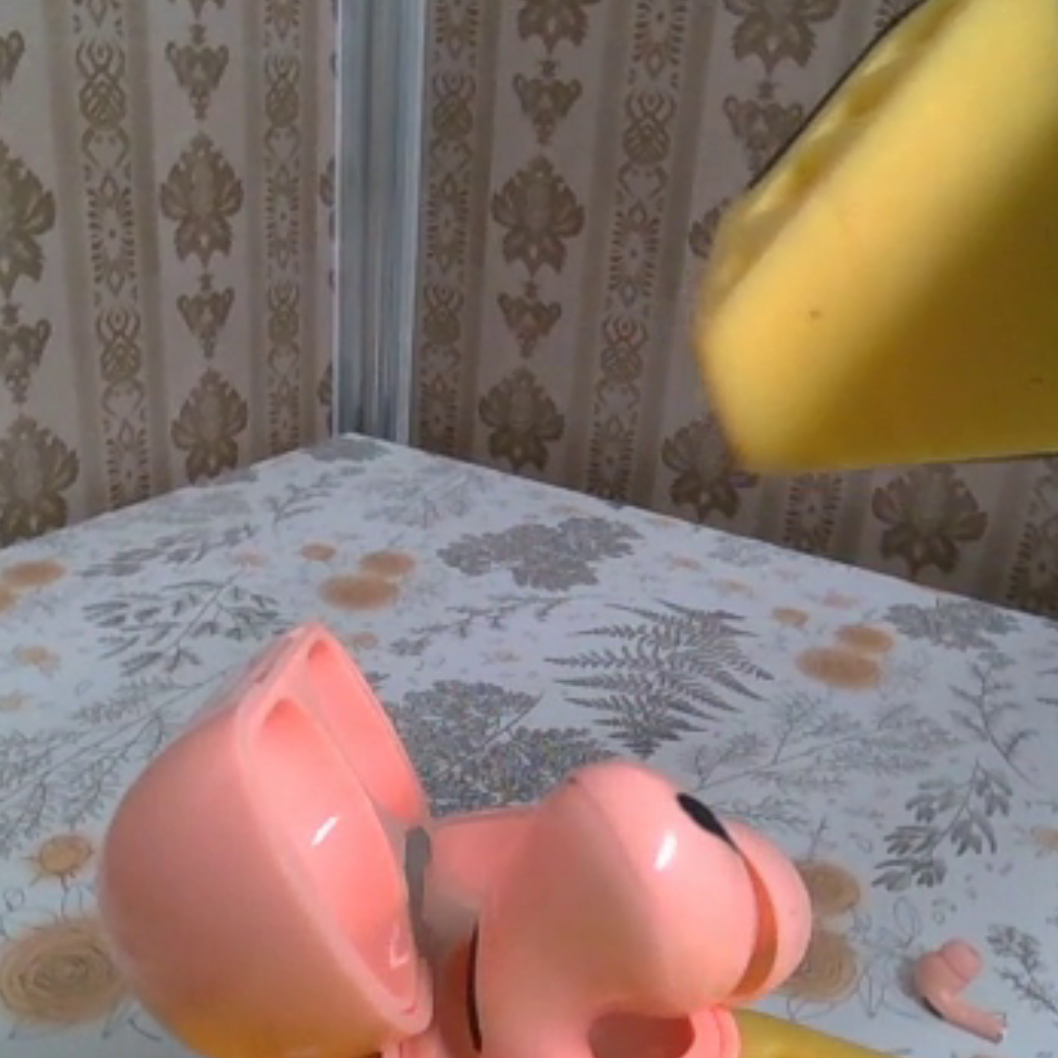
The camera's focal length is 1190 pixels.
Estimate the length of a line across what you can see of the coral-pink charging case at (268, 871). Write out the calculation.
True span ≈ 2.1 cm
Opposite edges: (198, 721), (356, 1057)
Apparent span = √((356 - 198)² + (1057 - 721)²) = 371 px
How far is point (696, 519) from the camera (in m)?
0.79
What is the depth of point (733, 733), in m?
0.50
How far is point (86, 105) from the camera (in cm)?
60.4
